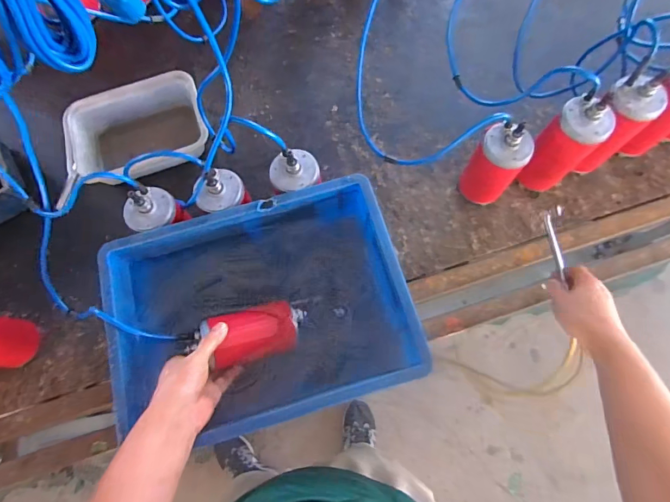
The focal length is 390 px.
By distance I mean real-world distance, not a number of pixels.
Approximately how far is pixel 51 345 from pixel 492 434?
123.1 cm

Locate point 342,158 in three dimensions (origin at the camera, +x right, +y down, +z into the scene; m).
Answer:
(0.015, -0.176, 0.742)

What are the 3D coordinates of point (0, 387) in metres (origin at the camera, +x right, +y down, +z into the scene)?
(-0.545, 0.223, 0.623)

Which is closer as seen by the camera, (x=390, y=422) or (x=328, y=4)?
(x=328, y=4)

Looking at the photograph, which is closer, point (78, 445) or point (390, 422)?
point (78, 445)

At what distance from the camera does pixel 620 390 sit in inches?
16.93

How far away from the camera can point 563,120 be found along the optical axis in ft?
1.856

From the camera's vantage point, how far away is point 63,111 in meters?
0.720

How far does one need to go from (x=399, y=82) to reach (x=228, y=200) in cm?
45.5

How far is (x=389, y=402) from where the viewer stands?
1.349m

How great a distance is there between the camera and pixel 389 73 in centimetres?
80.1

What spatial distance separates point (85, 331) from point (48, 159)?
335mm

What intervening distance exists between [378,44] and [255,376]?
0.698 m

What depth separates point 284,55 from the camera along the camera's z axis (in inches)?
32.33

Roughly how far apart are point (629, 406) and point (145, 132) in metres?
0.858

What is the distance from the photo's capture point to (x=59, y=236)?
0.677 m

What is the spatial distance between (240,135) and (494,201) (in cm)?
47.6

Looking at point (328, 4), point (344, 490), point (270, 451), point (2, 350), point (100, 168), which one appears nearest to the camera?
point (344, 490)

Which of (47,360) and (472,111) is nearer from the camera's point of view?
(47,360)

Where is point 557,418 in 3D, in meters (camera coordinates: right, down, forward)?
(0.706, 0.530, 1.241)

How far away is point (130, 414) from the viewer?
1.588 ft

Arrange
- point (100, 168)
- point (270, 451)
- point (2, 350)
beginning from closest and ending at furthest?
point (2, 350) < point (100, 168) < point (270, 451)

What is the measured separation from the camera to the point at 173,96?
761 mm
